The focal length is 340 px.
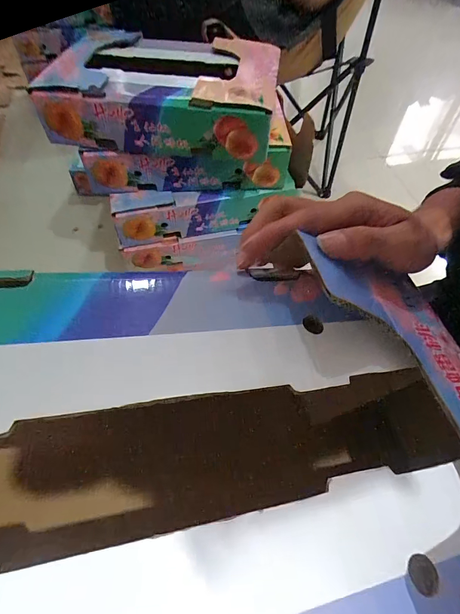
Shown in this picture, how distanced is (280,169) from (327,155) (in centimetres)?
52.1

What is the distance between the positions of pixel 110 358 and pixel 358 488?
13.9 cm

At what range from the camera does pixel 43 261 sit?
3.558 ft

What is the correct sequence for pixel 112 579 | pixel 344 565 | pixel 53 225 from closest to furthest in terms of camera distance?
pixel 112 579 → pixel 344 565 → pixel 53 225

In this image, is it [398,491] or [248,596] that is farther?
[398,491]

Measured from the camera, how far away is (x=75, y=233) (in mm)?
1040

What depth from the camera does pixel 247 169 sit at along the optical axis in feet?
2.184

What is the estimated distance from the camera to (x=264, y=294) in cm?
23.4

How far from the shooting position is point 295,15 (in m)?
0.666

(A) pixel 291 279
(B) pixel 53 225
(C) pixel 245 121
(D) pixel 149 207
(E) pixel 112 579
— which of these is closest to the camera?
(E) pixel 112 579

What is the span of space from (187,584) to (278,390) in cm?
9.4

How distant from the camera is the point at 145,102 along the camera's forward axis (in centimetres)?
55.7

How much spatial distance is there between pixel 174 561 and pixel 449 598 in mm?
121

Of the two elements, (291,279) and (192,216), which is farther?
(192,216)

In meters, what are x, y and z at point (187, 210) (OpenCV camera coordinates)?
(-0.089, -0.202, 0.710)

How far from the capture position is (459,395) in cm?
20.3

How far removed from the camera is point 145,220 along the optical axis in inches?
27.89

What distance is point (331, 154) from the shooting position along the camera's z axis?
42.83 inches

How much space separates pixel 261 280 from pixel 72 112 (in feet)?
1.720

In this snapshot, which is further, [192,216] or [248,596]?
[192,216]

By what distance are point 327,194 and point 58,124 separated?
894 millimetres

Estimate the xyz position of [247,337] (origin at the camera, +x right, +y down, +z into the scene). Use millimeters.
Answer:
(11, 19, 208)

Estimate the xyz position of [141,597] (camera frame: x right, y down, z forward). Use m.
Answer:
(-0.031, 0.102, 0.119)
